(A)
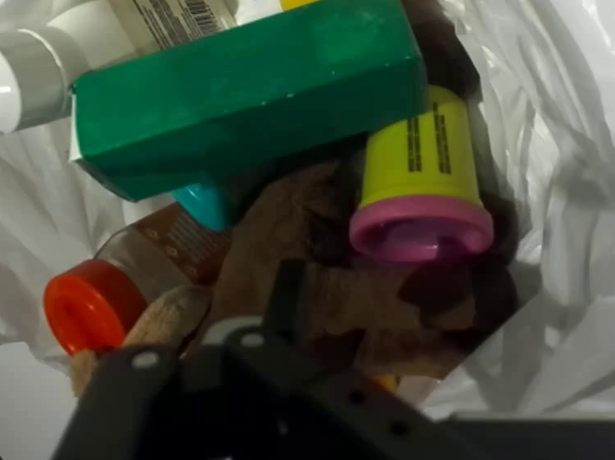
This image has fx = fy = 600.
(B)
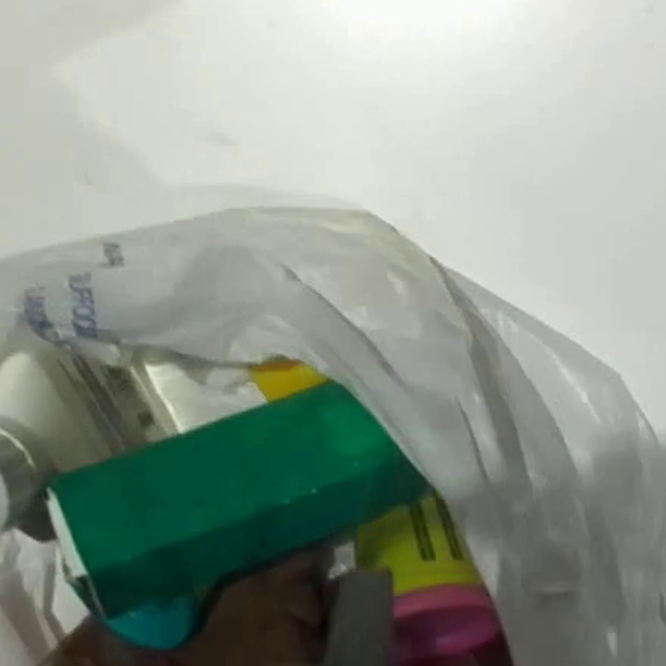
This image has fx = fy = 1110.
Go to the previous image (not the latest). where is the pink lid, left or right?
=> right
